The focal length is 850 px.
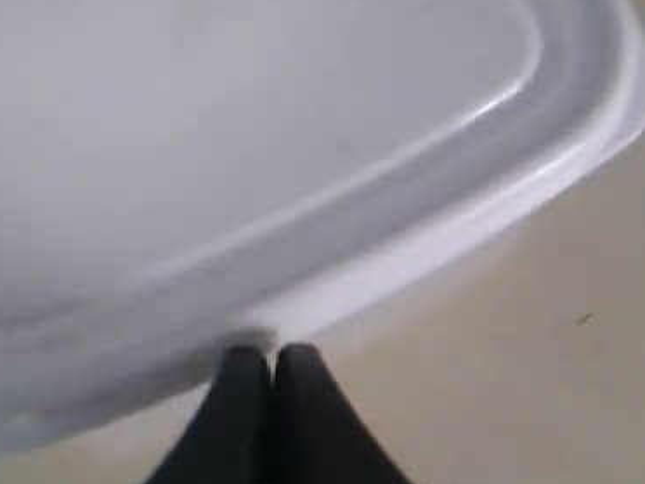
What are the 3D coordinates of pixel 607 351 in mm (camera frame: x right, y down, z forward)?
(60, 23, 187)

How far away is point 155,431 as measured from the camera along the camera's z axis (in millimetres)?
183

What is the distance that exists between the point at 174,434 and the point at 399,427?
0.156 feet

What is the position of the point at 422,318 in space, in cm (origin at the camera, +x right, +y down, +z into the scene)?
(2.2, 1.7, 19.1)

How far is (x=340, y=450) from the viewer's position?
8.9 centimetres

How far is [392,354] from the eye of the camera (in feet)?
0.619

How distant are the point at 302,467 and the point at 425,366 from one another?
0.342 ft

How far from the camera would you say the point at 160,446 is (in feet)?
0.598

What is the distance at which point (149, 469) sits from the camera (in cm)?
18.1

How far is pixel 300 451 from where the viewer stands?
0.089 m

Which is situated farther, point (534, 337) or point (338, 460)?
point (534, 337)

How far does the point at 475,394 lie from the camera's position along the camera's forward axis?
18.5cm

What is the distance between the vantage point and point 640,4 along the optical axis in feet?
0.713

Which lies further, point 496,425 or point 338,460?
point 496,425

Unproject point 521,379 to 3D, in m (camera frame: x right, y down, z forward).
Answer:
(0.042, 0.029, 0.186)

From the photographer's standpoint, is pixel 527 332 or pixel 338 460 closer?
pixel 338 460

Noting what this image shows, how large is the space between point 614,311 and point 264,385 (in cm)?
11.1

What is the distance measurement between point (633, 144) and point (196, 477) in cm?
15.4

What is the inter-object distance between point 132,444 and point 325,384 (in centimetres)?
9.1

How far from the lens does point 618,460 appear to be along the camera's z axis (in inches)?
7.05
